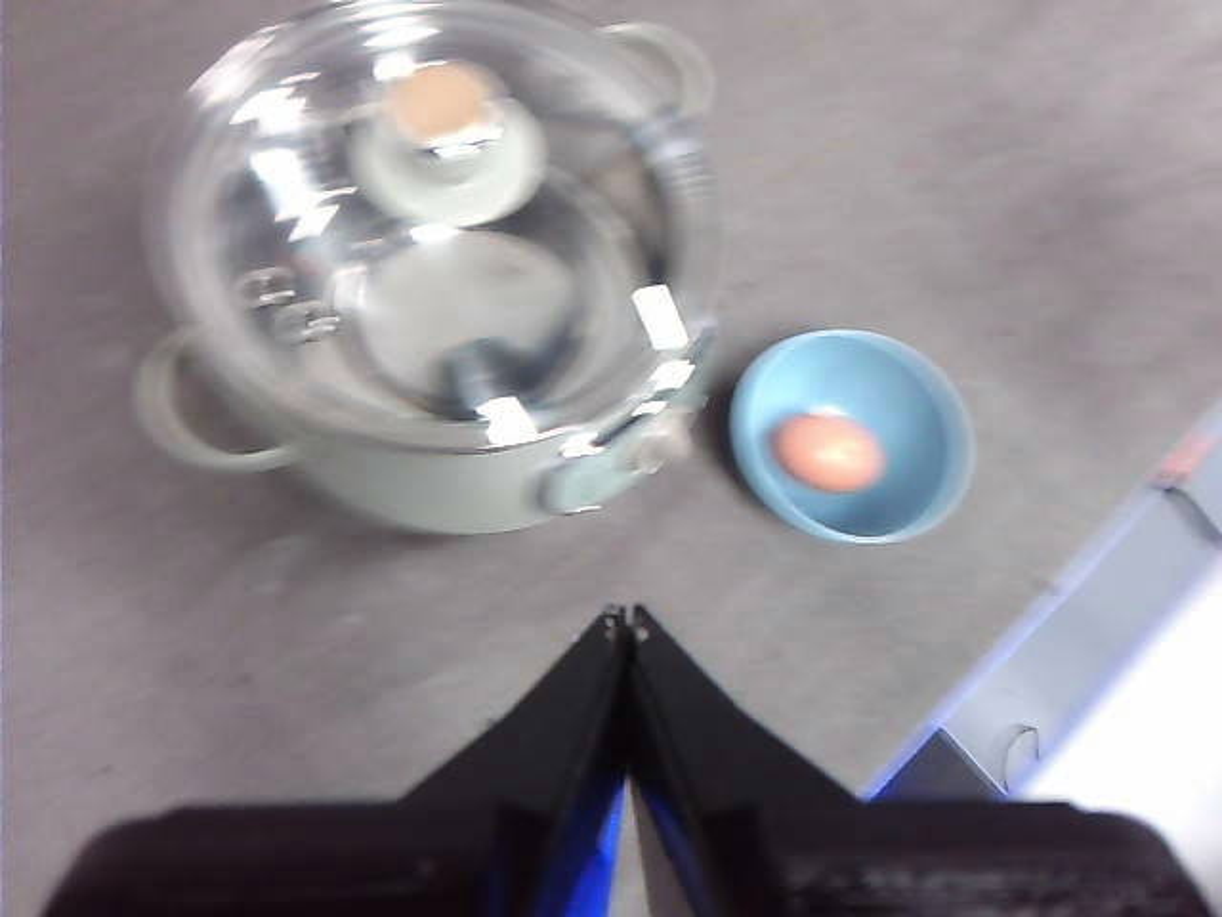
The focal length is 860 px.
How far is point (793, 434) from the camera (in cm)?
46.4
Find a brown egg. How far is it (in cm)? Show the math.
Pixel: (825, 449)
Edge pixels: (776, 453), (883, 453)
Apparent size = 883 − 776 = 107 px
Actual size ≈ 5.7 cm
Depth = focal length × actual size ÷ apparent size = 860 × 5.7 ÷ 107 = 45.8 cm
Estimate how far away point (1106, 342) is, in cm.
55.0
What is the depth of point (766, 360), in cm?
46.4
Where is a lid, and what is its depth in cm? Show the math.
Pixel: (430, 228)
Edge pixels: (151, 225), (709, 225)
Apparent size = 709 − 151 = 558 px
Actual size ≈ 24.1 cm
Depth = focal length × actual size ÷ apparent size = 860 × 24.1 ÷ 558 = 37.1 cm
